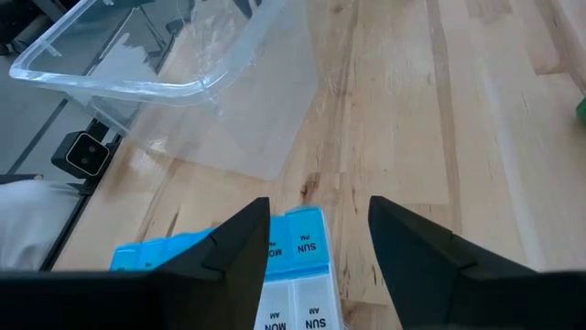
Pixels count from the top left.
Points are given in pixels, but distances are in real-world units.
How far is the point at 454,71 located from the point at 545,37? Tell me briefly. ~3.8 inches
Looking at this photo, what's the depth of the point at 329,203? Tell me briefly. It's 10.9 inches away.
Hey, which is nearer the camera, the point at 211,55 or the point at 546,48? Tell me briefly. The point at 546,48 is nearer.
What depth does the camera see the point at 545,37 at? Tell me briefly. 12.0 inches.
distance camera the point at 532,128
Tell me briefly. Roughly 10.2 inches.
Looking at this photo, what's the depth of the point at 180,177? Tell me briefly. Somewhere near 13.7 inches.
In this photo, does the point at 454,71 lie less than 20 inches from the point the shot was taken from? yes
